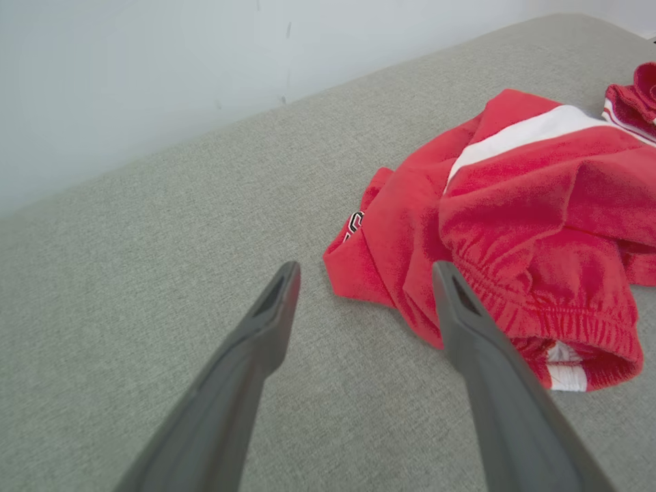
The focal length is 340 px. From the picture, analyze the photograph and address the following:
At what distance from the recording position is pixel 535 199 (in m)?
0.109

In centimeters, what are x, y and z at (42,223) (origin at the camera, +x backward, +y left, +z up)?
(-26.3, 21.2, 1.7)

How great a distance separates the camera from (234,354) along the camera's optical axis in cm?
7.5

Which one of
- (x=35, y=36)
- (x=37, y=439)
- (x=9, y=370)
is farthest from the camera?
(x=35, y=36)

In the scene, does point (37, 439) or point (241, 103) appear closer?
point (37, 439)

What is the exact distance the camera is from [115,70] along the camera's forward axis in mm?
370

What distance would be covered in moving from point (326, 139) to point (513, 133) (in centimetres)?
15.4

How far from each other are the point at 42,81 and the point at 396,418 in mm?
446

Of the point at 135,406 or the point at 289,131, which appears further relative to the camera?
the point at 289,131

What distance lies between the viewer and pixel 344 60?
49.1cm

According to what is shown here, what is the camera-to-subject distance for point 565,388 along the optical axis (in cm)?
15.3

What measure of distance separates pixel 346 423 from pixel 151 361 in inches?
4.25

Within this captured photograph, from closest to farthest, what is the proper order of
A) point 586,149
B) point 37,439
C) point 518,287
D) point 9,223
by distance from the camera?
1. point 518,287
2. point 586,149
3. point 37,439
4. point 9,223

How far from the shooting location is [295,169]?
0.263 m

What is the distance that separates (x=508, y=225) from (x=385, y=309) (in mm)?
90

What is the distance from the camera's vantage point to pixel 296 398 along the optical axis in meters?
0.170

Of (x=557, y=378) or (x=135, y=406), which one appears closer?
(x=557, y=378)

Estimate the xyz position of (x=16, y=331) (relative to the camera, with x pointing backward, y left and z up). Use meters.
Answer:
(-0.207, 0.182, -0.050)

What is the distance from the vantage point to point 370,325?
0.186 m

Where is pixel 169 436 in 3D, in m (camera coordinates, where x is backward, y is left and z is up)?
(-0.059, 0.027, -0.032)

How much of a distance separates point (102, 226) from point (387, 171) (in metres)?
0.204

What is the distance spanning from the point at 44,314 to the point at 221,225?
0.114 m

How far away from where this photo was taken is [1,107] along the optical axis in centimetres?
34.4
